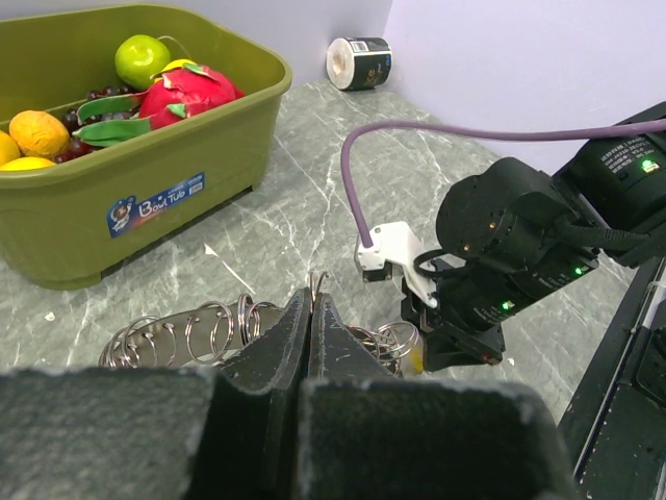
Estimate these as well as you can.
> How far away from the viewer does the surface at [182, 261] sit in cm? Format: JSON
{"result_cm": 48.4}
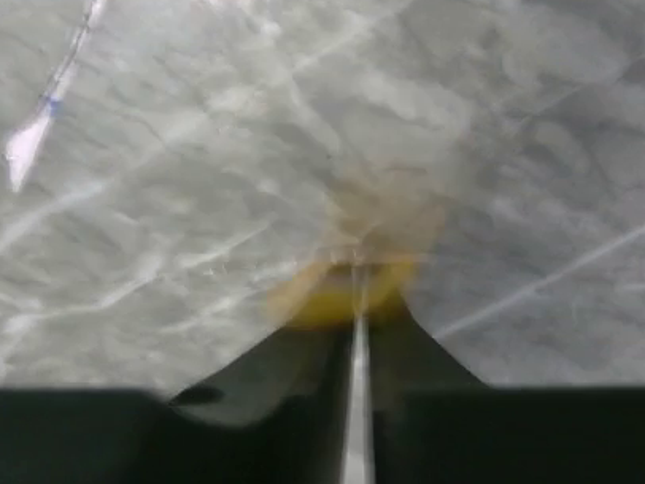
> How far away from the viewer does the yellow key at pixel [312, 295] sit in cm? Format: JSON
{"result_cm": 12.2}
